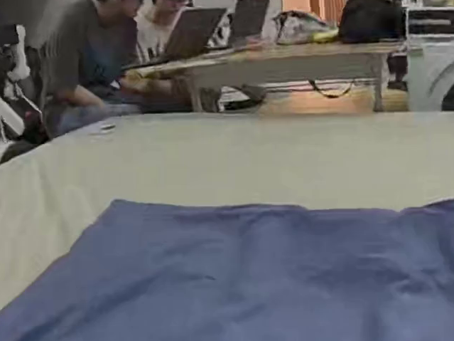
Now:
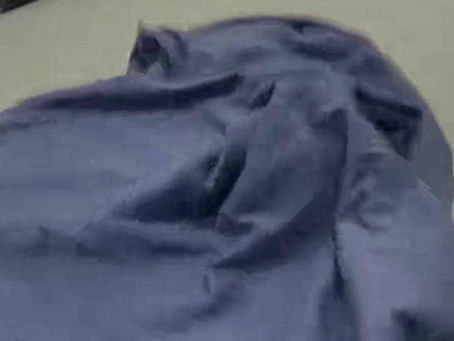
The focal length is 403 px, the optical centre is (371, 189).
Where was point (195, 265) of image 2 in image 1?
out of view
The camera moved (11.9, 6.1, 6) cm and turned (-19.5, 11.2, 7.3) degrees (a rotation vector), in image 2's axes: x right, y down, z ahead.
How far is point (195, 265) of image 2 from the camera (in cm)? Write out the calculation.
Match in image 1: out of view, so can't triangulate
Depth ≈ 16.5 cm
